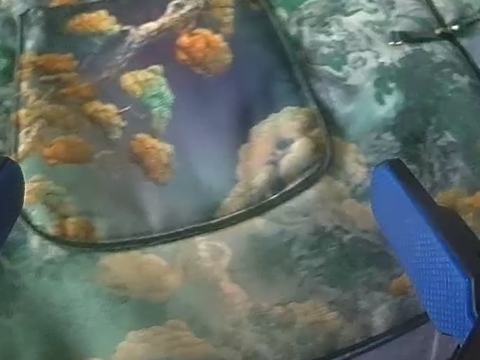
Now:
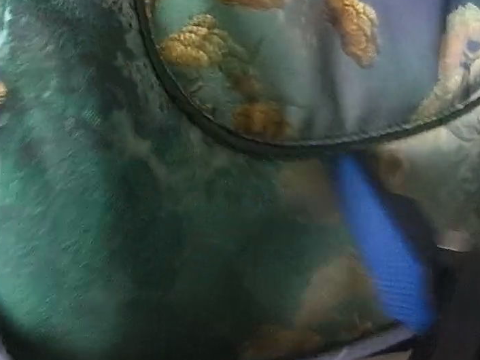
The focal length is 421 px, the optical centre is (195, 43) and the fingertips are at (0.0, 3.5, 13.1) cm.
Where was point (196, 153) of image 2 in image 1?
[34, 252]
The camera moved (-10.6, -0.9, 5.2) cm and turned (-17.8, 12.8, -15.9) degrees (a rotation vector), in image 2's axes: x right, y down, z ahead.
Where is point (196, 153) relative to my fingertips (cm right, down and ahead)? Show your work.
In image 1: (34, 252)
Lens distortion: too large to triangulate
Depth by eye ≈ 8.2 cm
Right of the camera = (x − centre x) × depth ÷ focal length = (196 − 195) × 8.2 ÷ 421 = 0.0 cm
Down from the camera = (y − centre y) × depth ÷ focal length = (153 − 43) × 8.2 ÷ 421 = 2.1 cm
Offset = (right, down, depth) − fingertips = (0.0, 2.1, 8.2) − (0.0, 3.5, 13.1) = (0.0, -1.4, -4.9) cm
Is that point where the fingertips would close? no
